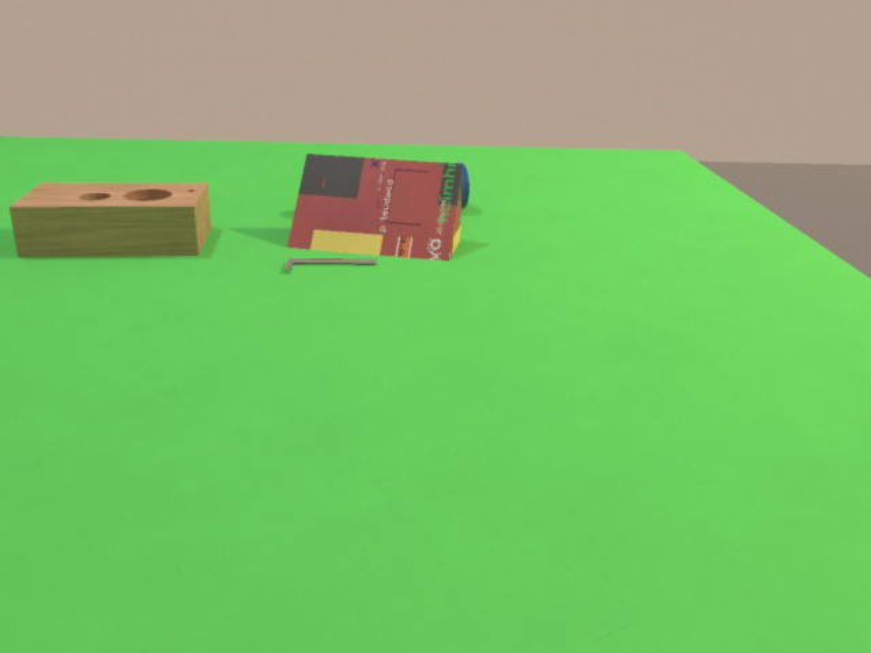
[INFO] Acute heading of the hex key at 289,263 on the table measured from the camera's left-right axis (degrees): 3
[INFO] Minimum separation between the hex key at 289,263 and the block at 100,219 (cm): 7
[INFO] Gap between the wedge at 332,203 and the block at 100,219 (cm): 7
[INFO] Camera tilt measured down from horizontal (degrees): 23
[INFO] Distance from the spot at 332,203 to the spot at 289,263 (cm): 8
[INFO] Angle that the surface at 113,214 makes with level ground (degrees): 89
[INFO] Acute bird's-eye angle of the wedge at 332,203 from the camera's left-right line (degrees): 10
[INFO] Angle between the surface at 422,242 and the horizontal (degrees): 48
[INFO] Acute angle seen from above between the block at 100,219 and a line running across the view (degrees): 6
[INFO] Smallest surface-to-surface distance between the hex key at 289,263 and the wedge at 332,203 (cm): 2
